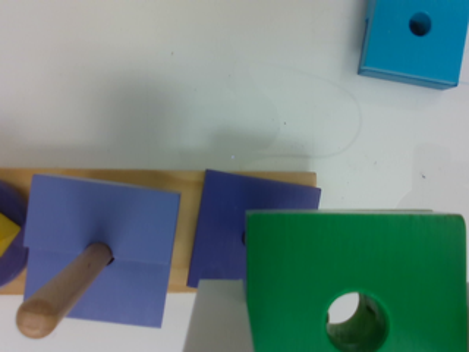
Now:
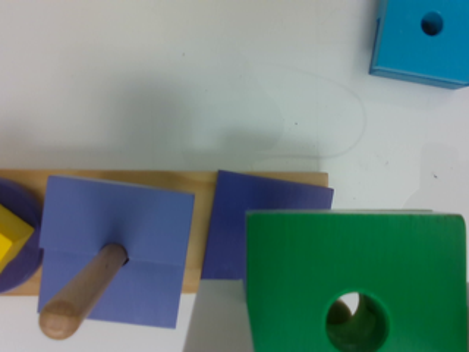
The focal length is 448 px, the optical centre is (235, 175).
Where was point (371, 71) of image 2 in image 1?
[360, 71]
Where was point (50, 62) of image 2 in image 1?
[38, 60]
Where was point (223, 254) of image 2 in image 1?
[211, 253]
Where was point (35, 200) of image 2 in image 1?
[22, 198]
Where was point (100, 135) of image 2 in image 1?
[88, 134]
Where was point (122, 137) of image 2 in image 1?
[110, 135]
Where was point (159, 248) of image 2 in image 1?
[144, 247]
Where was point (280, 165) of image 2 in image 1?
[269, 164]
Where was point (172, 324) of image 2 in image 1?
[157, 324]
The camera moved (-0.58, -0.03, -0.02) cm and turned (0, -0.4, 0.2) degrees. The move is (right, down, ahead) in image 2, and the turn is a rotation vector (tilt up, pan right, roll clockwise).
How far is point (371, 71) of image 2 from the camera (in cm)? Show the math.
Match in image 1: (360, 71)
Lens distortion: small
Corrected for the turn = (360, 71) rotated by (0, 0.4, -0.2) degrees = (363, 70)
Shift in x = 363 - 371 = -8 px, too small to triangulate
Depth by eye ≈ 33.0 cm
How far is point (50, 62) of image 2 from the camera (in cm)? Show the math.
Match in image 1: (38, 60)
Lens distortion: small
Corrected for the turn = (38, 60) rotated by (0, 0.4, -0.2) degrees = (41, 61)
Shift in x = 41 - 50 = -9 px, too small to triangulate
Depth by eye ≈ 32.3 cm
